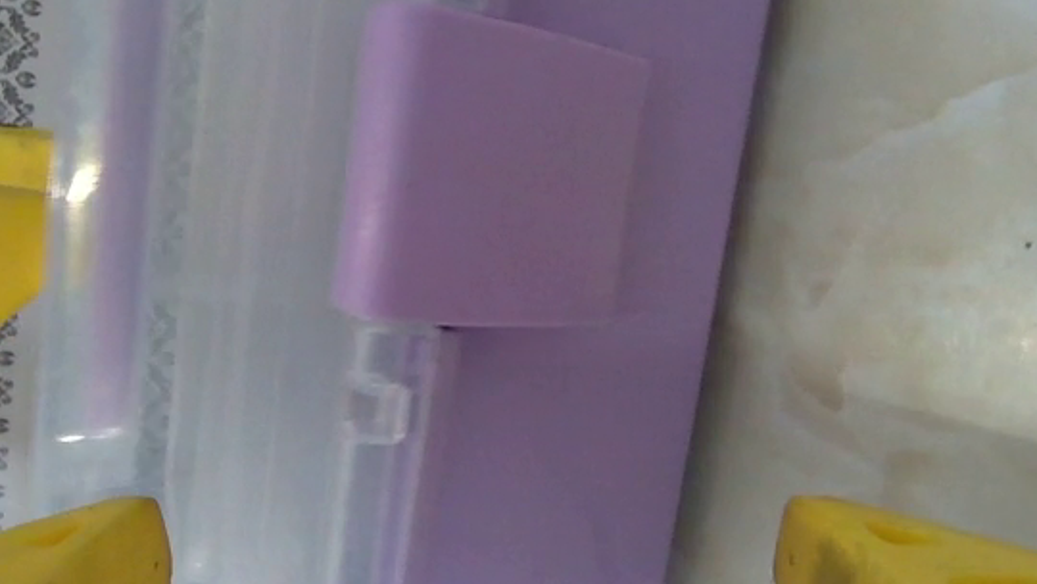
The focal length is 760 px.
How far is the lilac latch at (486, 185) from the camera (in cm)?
11.2
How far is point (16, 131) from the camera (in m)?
0.223
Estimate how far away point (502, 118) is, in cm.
11.3
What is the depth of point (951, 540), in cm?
7.6
